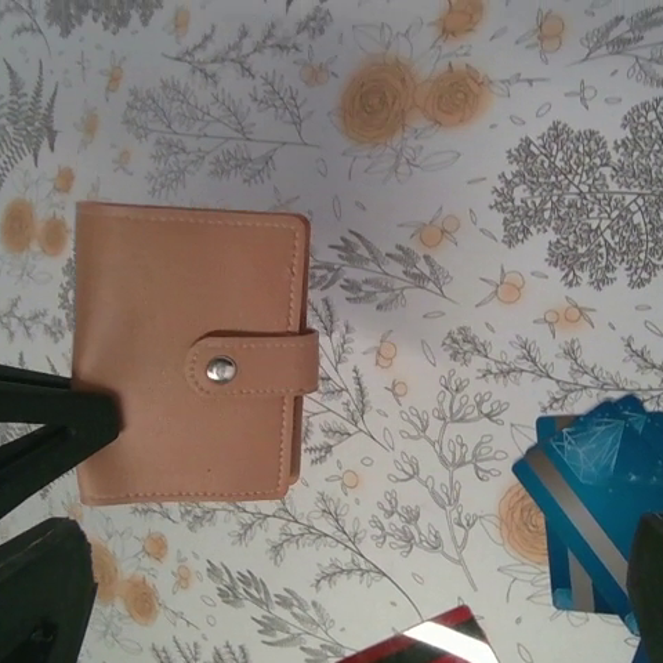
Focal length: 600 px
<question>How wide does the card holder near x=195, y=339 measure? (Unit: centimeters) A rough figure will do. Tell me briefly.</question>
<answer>Close to 8 cm.</answer>
